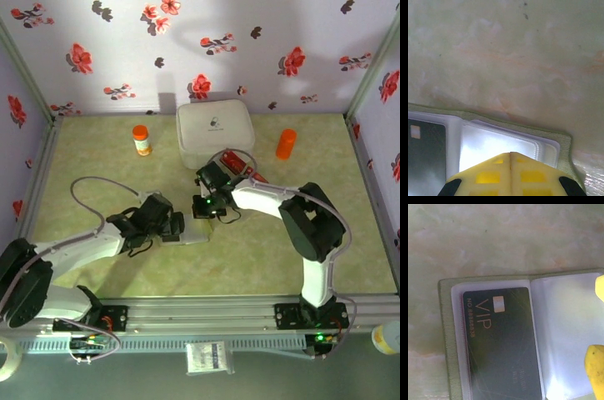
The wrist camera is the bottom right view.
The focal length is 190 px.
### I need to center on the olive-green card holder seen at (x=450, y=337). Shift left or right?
left

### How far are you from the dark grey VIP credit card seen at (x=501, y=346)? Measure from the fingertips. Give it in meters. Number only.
0.049

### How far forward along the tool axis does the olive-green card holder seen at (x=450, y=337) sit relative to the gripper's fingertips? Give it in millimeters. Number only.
39

